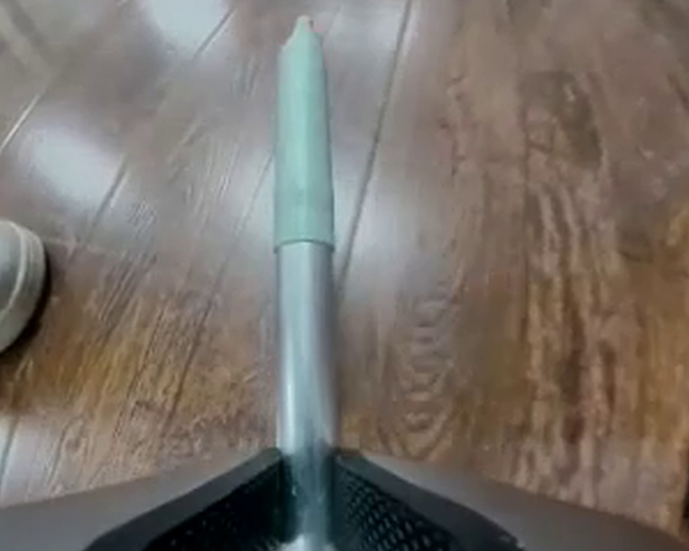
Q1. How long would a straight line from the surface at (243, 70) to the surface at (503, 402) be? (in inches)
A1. From the surface at (243, 70) to the surface at (503, 402) it is 11.4 inches.

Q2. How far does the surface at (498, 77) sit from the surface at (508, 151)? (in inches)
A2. Between the surface at (508, 151) and the surface at (498, 77), the distance is 3.1 inches.

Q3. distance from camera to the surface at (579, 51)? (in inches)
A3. The camera sees the surface at (579, 51) at a depth of 10.7 inches.

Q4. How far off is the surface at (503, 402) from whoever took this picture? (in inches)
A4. Along the camera's viewing axis, the surface at (503, 402) is 6.5 inches out.

